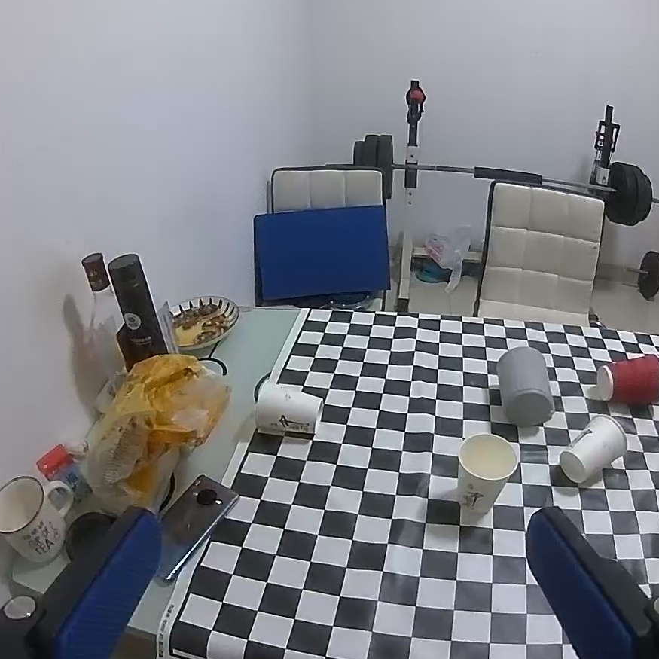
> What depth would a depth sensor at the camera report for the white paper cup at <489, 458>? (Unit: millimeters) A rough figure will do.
576
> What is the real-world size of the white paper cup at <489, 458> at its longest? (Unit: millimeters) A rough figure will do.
105
